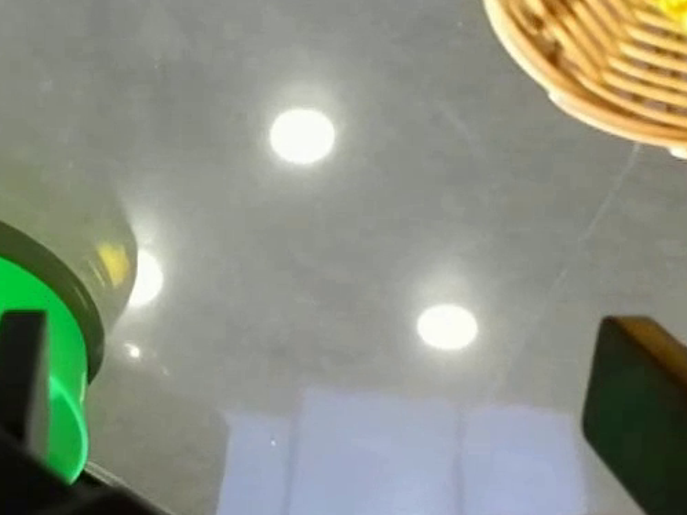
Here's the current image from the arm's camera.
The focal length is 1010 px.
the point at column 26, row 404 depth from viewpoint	121 mm.
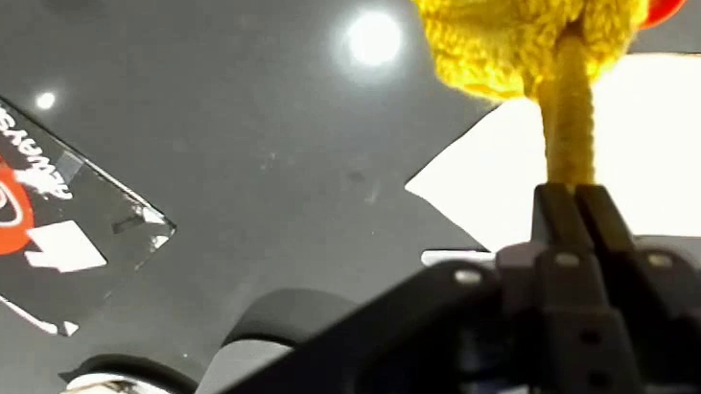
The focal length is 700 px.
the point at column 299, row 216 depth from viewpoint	675 mm.
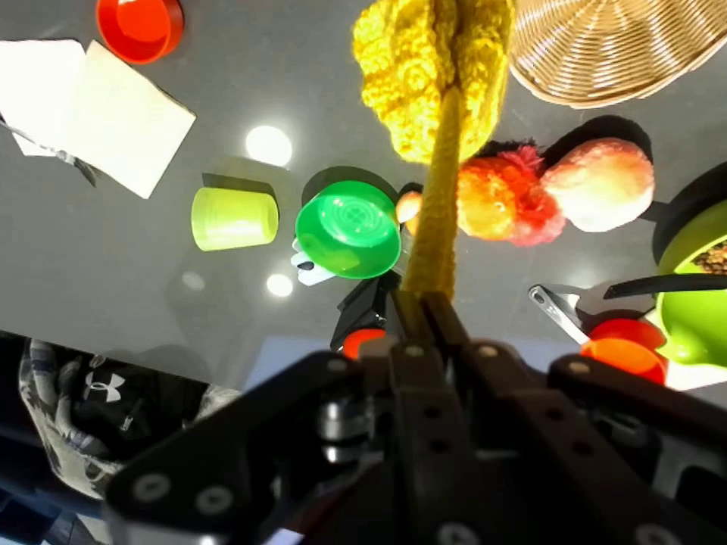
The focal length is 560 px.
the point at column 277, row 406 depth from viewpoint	104 mm.
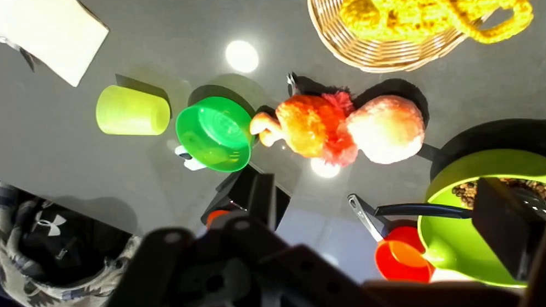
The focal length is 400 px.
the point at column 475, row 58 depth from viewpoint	416 mm.
